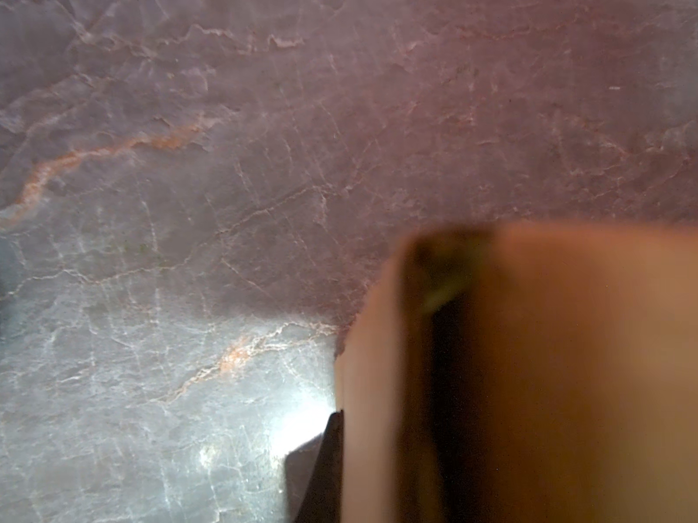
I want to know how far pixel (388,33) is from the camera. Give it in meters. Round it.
Approximately 0.14 meters.
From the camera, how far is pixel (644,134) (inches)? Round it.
Approximately 6 inches.
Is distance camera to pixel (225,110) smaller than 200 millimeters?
Yes.
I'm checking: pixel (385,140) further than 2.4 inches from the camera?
Yes.
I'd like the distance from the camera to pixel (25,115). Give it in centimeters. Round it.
Approximately 13 centimeters.
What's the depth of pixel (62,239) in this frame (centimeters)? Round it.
Approximately 13 centimeters.
